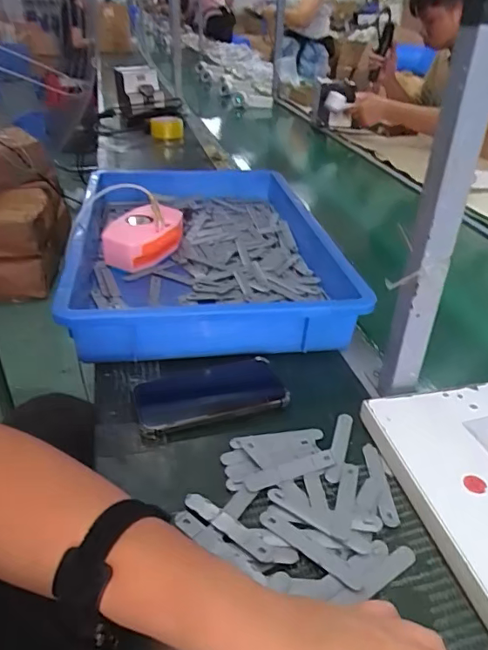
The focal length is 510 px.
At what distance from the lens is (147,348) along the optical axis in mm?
591

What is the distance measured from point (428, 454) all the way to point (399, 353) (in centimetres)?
10.9

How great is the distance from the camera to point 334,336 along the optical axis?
63.3 cm

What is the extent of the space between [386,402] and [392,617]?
0.233m

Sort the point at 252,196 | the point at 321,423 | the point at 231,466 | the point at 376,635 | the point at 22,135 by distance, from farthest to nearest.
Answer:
1. the point at 22,135
2. the point at 252,196
3. the point at 321,423
4. the point at 231,466
5. the point at 376,635

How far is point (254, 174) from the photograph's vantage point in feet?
3.286

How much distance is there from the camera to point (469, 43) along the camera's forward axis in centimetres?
37.6

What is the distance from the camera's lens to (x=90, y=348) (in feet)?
1.895

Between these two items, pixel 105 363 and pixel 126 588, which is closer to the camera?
pixel 126 588

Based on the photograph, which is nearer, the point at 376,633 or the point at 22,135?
the point at 376,633

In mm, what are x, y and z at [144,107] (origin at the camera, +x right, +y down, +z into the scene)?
(-358, -780, 1818)

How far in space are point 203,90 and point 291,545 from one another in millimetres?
2605

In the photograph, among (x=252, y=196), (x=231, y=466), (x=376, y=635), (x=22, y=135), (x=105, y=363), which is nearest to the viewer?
(x=376, y=635)

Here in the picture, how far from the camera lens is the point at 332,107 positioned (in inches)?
64.60

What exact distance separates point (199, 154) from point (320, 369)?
3.383 feet

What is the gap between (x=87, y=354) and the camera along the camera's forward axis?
1.914ft

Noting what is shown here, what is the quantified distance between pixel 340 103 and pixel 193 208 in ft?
3.040

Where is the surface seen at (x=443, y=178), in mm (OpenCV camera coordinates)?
(170, -125, 432)

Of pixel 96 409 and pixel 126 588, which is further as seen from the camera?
pixel 96 409

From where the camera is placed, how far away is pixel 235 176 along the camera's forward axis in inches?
39.84

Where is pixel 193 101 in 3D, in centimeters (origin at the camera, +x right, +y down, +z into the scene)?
(-26.6, -116.7, 264.4)

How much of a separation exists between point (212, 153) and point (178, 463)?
113.7 centimetres

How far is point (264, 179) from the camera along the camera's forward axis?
1.001 m
